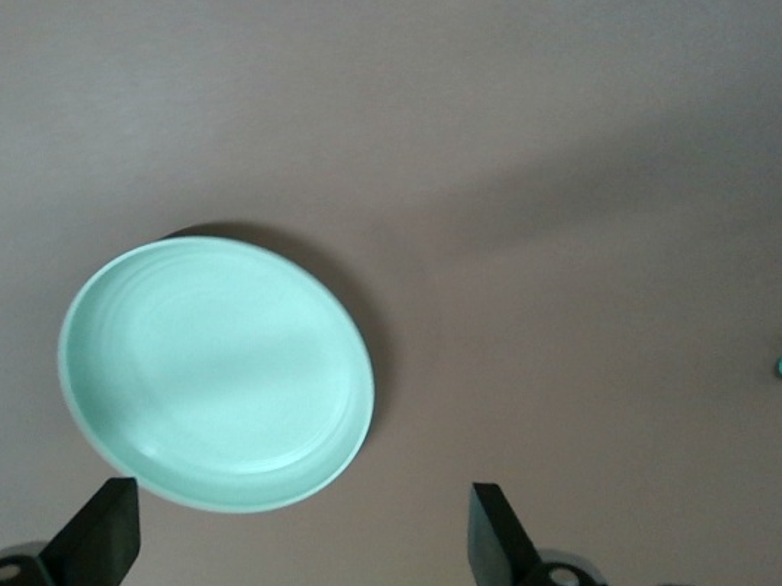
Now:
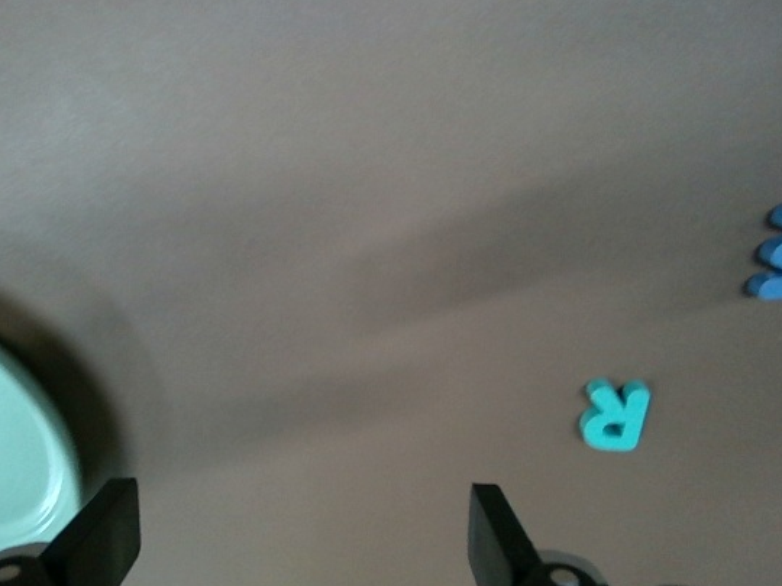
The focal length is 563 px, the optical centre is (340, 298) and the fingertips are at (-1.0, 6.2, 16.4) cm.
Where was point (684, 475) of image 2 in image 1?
out of view
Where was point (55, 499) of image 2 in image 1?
[334, 424]
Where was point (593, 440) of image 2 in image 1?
out of view
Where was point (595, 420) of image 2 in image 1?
out of view
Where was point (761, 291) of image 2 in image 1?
out of view
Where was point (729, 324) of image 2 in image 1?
out of view
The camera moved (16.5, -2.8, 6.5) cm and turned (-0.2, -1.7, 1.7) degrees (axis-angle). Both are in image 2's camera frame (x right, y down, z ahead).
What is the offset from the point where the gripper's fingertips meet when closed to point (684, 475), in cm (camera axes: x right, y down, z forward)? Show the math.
Match in image 1: out of view, so can't triangulate
Estimated depth ≈ 27.3 cm
Right of the camera ≈ 16.9 cm
Down from the camera ≈ 8.7 cm
From the fingertips = (right, down, depth) - fingertips = (16.9, 8.7, 27.3) - (-1.0, 6.2, 16.4) = (17.9, 2.5, 10.9) cm
Would closing now pinch that exact spot? no
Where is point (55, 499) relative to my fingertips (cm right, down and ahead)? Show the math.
Match in image 1: (334, 424)
Lens distortion: small
Corrected for the turn = (334, 424) rotated by (0.2, 1.7, -1.7) degrees = (354, 422)
Parallax in x = 354 - 55 = 299 px
Pixels from centre = 354 - 340 = 14 px
Depth = (focal length · move right - pixels from centre · move ahead) / parallax = (563 · 16.5 - 14 · 6.5) / 299 = (9289.5 - 91) / 299 = 9198.5 / 299 = 30.8 cm
Right of the camera ≈ -15.7 cm
Down from the camera ≈ 11.1 cm
From the fingertips = (right, down, depth) - fingertips = (-15.7, 11.1, 30.8) - (-1.0, 6.2, 16.4) = (-14.7, 4.9, 14.4) cm
Would closing now pinch that exact spot? no
